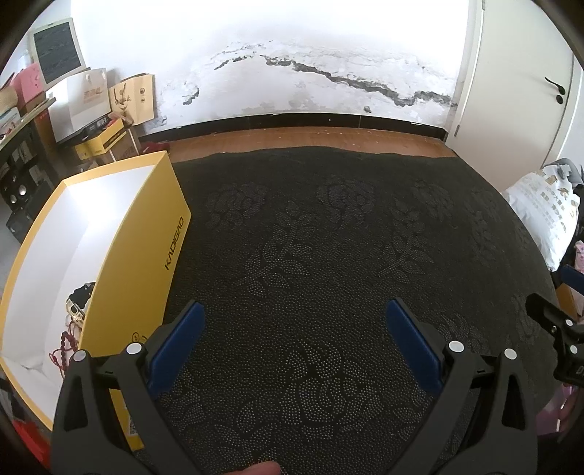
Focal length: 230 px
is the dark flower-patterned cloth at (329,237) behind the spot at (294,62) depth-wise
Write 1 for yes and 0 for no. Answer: 0
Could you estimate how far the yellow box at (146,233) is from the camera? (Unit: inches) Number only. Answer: 7.0
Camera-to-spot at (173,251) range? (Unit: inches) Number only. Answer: 9.3
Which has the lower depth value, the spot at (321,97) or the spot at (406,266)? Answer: spot at (406,266)
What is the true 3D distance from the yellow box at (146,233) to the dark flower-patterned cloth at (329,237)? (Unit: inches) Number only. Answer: 8.0
